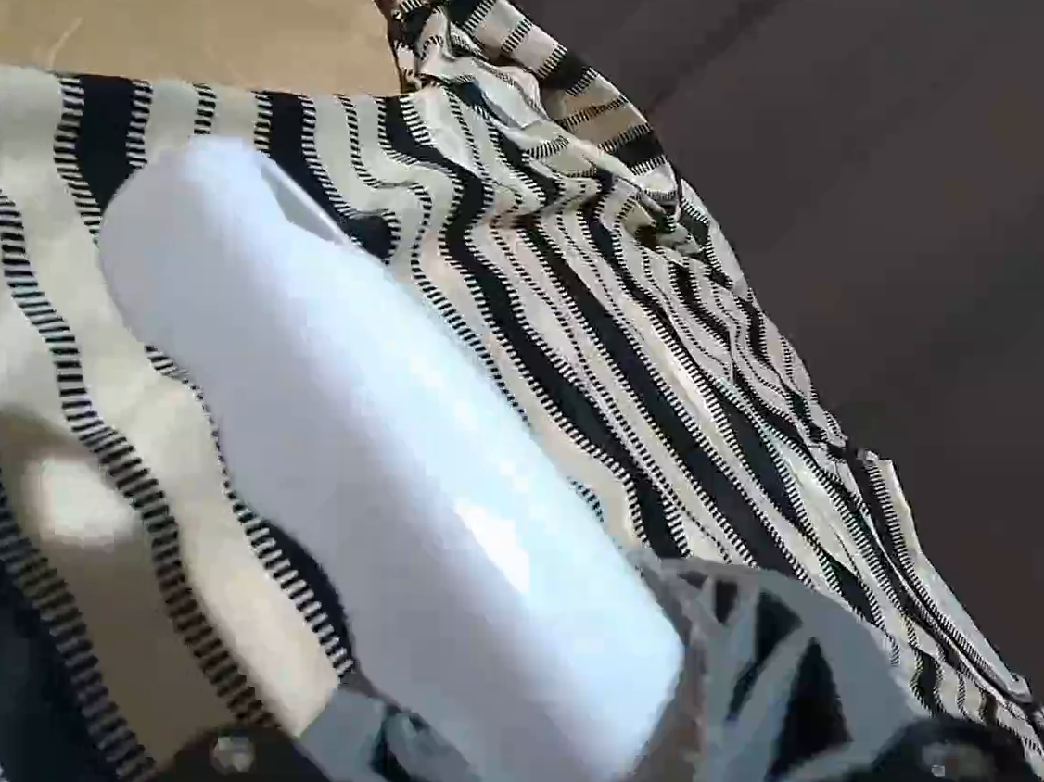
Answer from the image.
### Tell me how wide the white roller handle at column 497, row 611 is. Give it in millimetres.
26 mm.

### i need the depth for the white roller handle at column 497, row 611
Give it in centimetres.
8.7 cm.

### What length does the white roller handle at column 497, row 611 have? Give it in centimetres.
8.4 cm.

